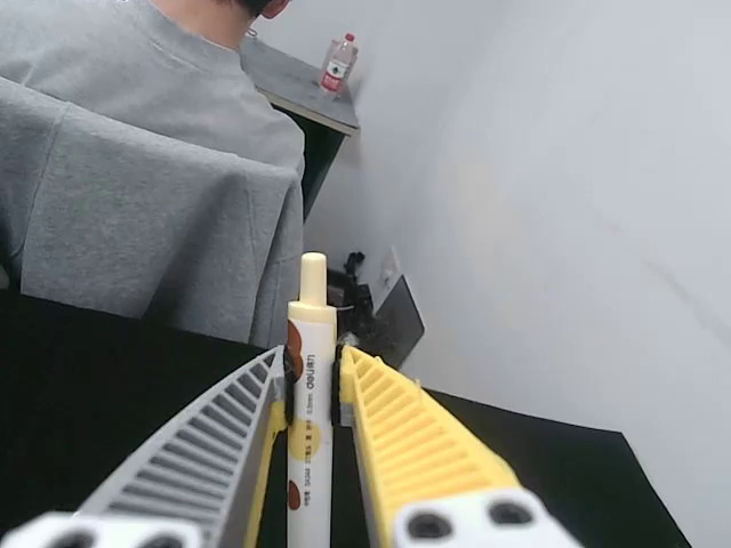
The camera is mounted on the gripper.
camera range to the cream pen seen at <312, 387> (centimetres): 14
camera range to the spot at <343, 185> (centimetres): 208
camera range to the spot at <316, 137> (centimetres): 190
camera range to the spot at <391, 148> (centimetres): 202
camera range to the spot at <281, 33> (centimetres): 189
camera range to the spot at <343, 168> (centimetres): 206
